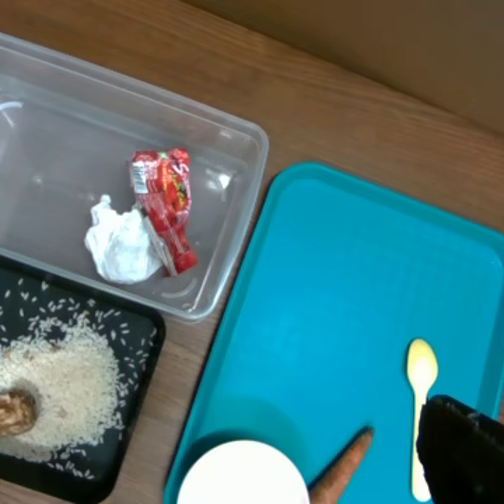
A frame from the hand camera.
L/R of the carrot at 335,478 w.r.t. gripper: right
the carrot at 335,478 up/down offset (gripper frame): down 32.3 centimetres
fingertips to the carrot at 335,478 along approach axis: 23.1 centimetres
